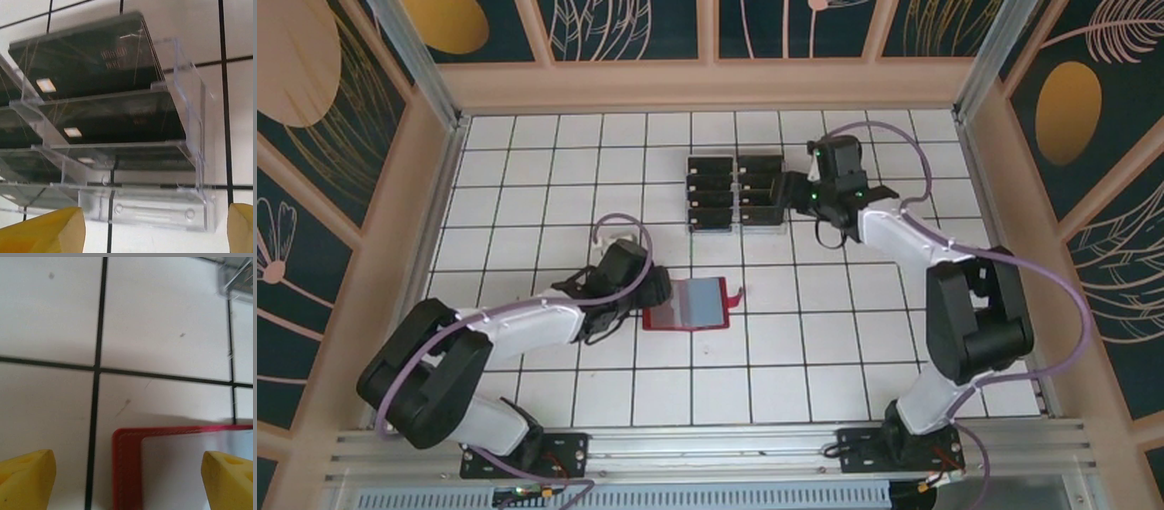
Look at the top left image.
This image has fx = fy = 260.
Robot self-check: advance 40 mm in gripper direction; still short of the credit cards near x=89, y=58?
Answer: Yes
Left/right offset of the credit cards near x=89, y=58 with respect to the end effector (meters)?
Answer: Left 0.034 m
